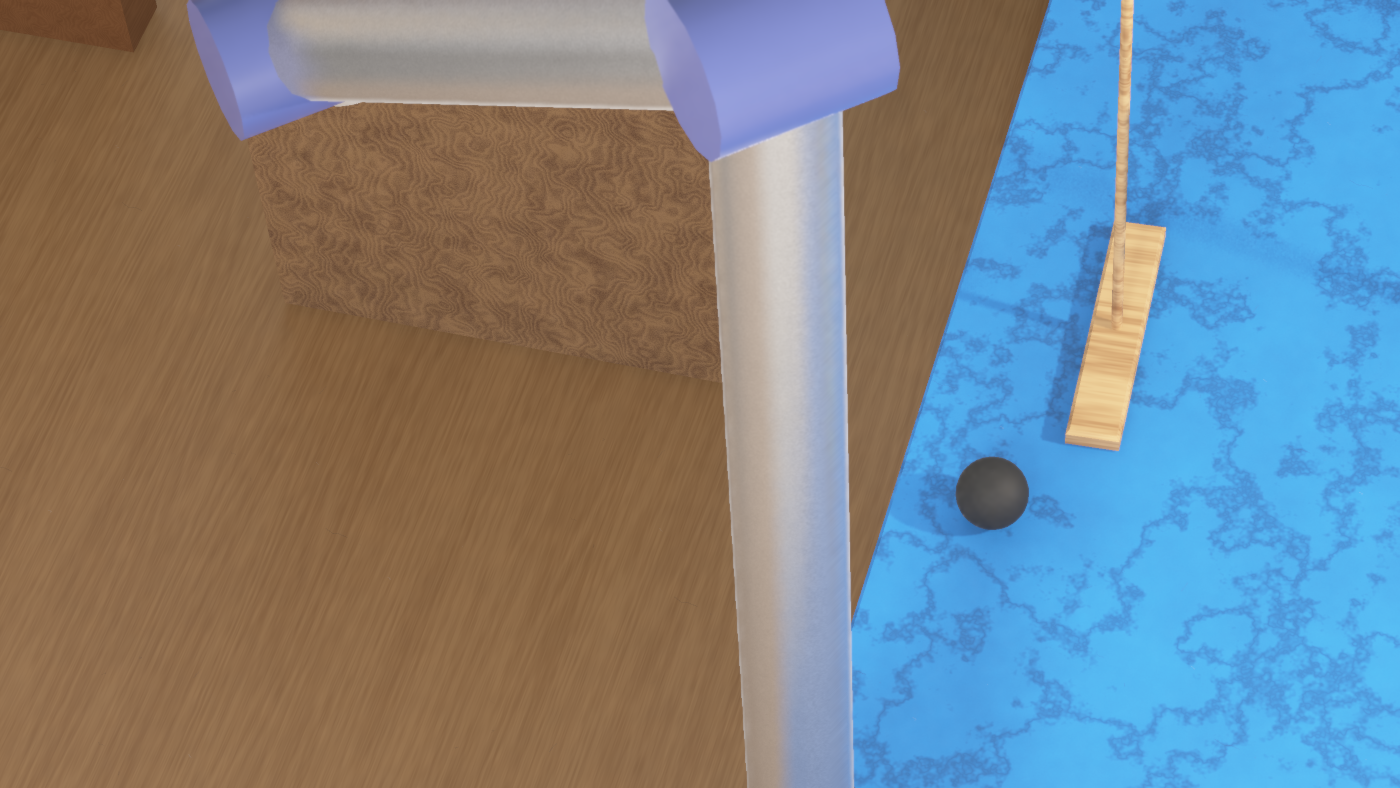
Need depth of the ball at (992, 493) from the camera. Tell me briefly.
6.7 ft, roughly.
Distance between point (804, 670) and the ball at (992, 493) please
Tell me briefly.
Approximately 1.6 ft.
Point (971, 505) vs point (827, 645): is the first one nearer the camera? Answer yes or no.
no
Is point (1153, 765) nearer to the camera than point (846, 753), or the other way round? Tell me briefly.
Point (846, 753), I think.
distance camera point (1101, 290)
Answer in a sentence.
It's roughly 7.1 ft from the lens.
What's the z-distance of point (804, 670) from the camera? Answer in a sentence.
I'd say 5.2 ft.
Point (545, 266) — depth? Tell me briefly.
Estimated at 10.8 ft.
